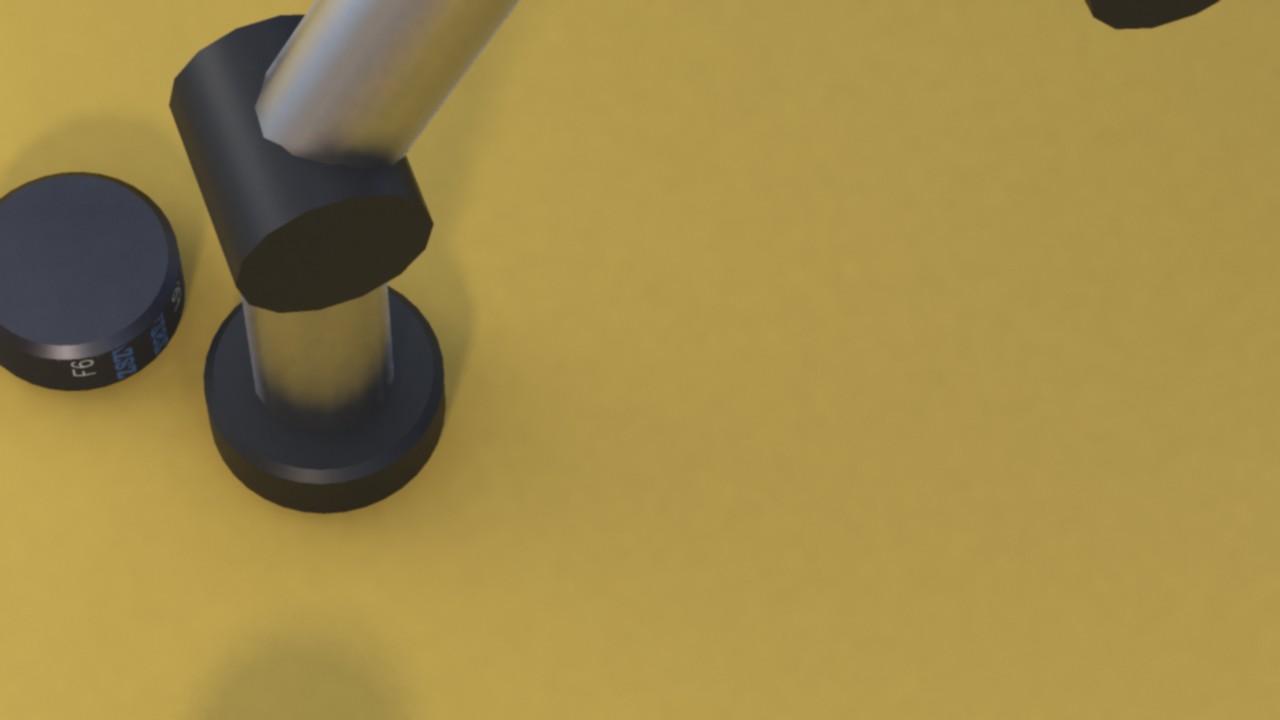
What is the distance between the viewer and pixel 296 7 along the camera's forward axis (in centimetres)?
145.1

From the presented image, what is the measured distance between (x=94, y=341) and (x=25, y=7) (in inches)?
7.33

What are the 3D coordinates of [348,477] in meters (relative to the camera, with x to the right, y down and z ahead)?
(-0.112, 0.045, 1.315)

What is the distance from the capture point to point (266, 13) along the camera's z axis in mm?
1449

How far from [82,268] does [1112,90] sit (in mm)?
435

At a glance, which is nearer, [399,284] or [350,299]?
[350,299]

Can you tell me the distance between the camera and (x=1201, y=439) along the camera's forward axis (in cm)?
136.9

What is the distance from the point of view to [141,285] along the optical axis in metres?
1.347

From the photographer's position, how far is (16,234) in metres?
1.356

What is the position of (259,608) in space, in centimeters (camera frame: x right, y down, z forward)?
(-14.7, 9.6, 132.3)

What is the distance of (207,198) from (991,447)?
35.3cm

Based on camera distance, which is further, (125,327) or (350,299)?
(125,327)

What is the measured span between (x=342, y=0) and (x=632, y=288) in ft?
0.996

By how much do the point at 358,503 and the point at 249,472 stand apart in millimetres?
44

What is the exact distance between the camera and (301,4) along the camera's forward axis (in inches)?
57.15

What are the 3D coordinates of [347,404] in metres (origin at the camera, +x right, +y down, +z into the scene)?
(-0.111, 0.017, 1.304)

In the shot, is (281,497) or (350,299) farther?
(281,497)

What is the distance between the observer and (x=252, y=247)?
1.154m

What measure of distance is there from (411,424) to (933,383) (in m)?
0.213

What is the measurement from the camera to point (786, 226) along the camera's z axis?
1409 mm

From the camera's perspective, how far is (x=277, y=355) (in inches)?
50.01
